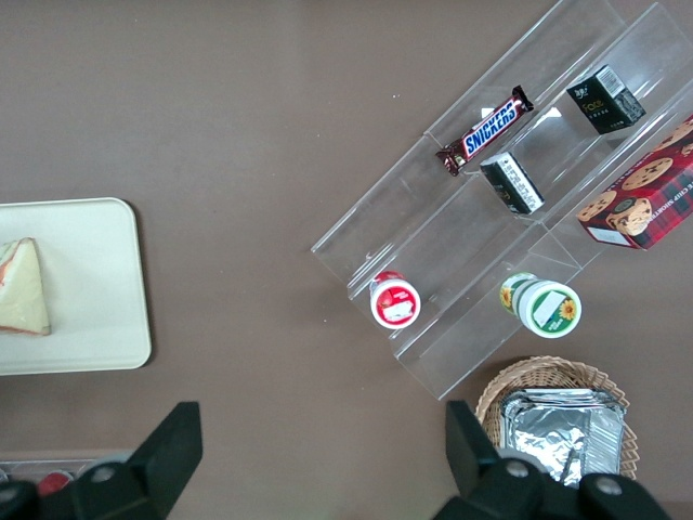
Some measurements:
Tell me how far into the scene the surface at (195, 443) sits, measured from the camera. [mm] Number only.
136
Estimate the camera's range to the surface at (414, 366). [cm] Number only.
62.2
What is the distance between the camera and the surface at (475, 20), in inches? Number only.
22.1
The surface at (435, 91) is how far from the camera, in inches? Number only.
22.6
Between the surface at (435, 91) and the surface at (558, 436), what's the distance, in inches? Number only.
19.3
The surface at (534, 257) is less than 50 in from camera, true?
Yes.
